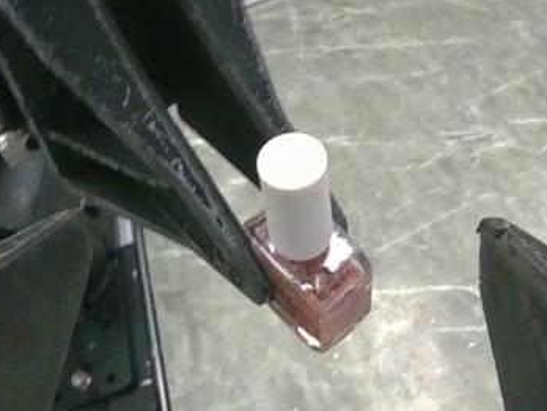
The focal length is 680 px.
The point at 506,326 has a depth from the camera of 4.9 inches.
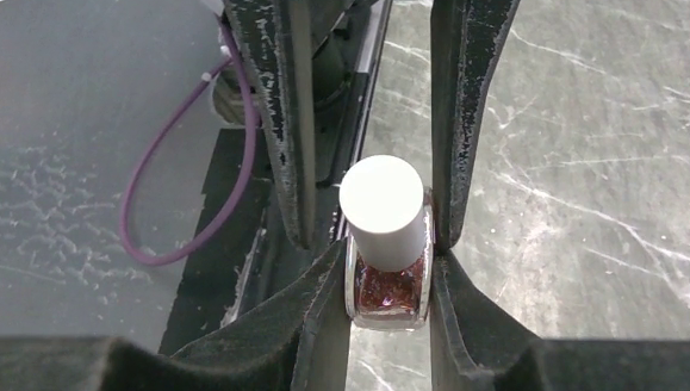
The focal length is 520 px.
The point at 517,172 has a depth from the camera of 16.0 inches.
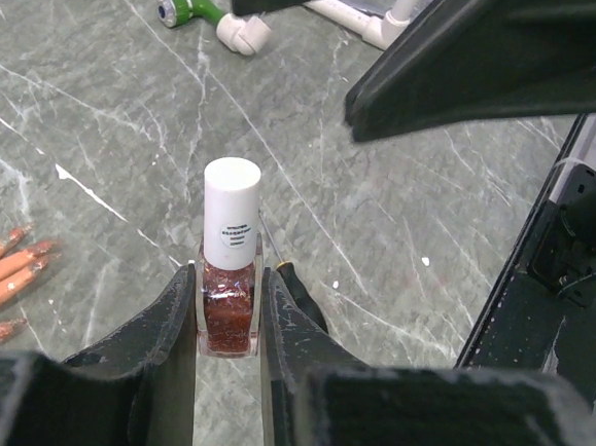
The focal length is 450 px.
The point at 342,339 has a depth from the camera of 16.5 inches.
